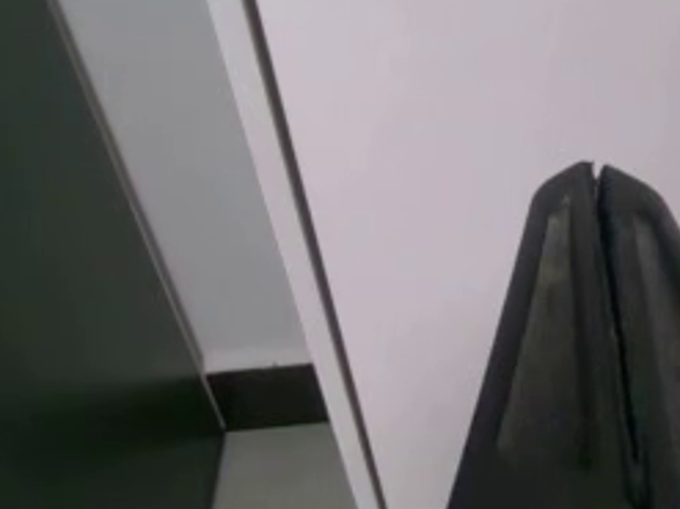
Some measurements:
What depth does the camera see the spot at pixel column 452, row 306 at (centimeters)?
32.6 cm
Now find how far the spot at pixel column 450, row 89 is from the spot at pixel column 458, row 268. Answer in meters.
0.072 m
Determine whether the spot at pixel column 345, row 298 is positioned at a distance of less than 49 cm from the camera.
yes
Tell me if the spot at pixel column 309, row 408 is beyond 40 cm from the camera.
yes
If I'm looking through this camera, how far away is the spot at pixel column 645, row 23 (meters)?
0.245 m
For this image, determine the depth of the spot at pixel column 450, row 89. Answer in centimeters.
26.5 cm
